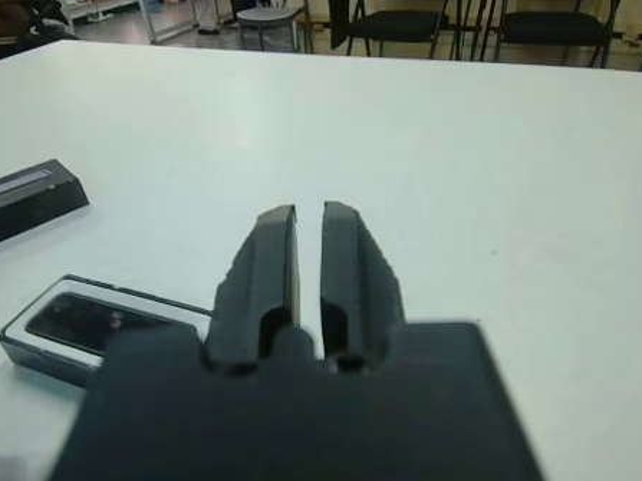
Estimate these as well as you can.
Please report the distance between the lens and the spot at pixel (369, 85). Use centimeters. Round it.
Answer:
56 centimeters
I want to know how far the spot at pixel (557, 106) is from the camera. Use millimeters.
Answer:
475 millimeters
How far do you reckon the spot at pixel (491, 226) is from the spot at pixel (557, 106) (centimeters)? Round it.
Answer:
26 centimeters
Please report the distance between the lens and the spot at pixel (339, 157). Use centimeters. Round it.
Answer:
40 centimeters
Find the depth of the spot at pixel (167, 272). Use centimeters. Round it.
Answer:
28 centimeters
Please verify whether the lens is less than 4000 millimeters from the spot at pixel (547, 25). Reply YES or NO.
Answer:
YES
